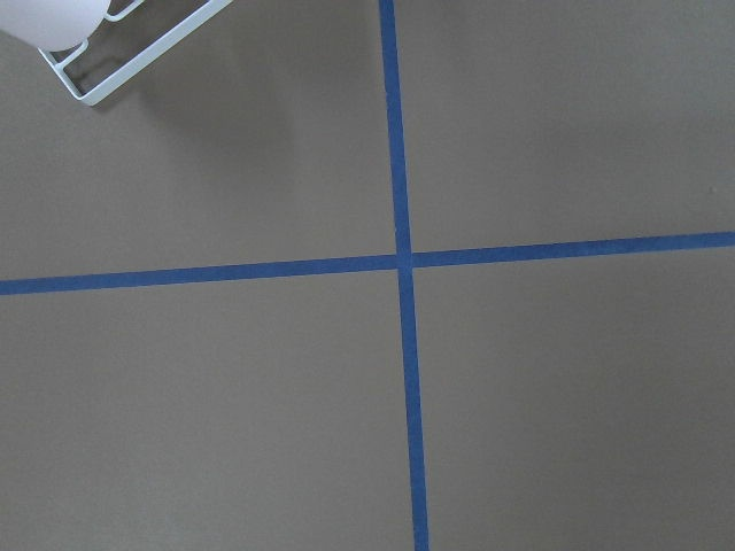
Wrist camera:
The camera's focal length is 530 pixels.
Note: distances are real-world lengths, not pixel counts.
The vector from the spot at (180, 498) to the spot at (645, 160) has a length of 0.39 metres.
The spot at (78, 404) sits 0.37 metres from the camera.
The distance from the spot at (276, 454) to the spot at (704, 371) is 0.29 metres.
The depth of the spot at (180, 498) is 0.36 metres.
